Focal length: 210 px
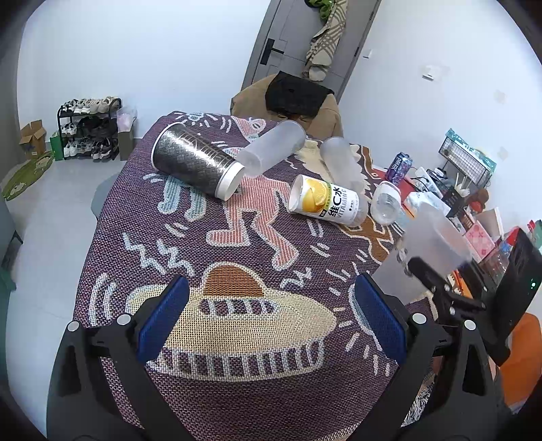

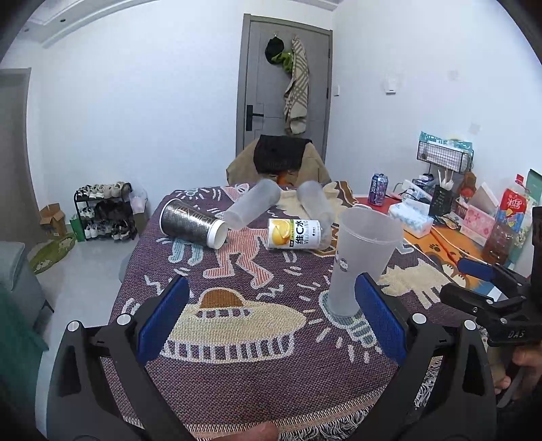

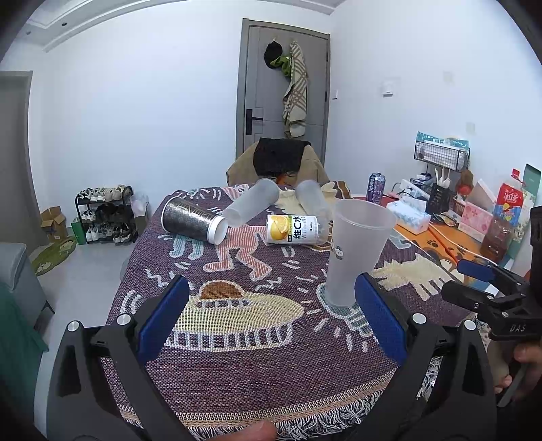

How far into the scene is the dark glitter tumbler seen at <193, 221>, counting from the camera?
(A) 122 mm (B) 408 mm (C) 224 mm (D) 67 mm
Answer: (B) 408 mm
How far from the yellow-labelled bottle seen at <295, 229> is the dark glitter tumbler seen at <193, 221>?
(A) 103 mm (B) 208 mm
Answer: (B) 208 mm
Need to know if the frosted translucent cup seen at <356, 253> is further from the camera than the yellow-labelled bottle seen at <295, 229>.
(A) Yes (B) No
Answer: (B) No
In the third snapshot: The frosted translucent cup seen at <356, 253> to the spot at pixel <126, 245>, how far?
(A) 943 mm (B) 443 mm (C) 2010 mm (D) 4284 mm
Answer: (C) 2010 mm
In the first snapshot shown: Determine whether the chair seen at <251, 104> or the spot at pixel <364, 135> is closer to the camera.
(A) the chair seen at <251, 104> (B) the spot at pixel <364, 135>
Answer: (A) the chair seen at <251, 104>
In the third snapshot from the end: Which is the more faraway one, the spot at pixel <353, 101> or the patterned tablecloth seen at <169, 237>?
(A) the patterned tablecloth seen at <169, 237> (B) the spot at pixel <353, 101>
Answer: (B) the spot at pixel <353, 101>
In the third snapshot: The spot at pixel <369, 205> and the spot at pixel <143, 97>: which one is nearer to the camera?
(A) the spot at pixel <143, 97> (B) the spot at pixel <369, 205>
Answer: (B) the spot at pixel <369, 205>
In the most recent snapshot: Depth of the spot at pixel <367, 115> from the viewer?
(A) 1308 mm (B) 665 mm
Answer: (A) 1308 mm
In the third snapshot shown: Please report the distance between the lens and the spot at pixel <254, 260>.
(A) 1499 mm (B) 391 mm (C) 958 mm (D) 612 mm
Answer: (B) 391 mm
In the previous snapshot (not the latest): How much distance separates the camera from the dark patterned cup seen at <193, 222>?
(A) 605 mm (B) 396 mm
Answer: (B) 396 mm
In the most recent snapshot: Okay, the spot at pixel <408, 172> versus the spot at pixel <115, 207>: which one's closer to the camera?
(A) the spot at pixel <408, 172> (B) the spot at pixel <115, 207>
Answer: (A) the spot at pixel <408, 172>
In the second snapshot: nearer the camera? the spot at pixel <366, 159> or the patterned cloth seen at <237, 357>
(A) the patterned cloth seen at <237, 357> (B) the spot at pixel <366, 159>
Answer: (A) the patterned cloth seen at <237, 357>
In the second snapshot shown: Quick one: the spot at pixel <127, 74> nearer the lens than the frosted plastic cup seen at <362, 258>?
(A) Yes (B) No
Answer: (B) No
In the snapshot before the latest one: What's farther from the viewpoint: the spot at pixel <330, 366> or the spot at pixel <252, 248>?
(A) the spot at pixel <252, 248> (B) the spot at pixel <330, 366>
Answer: (A) the spot at pixel <252, 248>
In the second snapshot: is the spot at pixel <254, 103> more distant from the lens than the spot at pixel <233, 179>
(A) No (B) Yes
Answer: (B) Yes
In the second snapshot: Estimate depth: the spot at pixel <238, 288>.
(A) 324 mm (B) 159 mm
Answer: (A) 324 mm
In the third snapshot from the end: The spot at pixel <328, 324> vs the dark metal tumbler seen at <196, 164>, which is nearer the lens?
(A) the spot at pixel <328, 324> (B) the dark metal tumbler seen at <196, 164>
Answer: (A) the spot at pixel <328, 324>
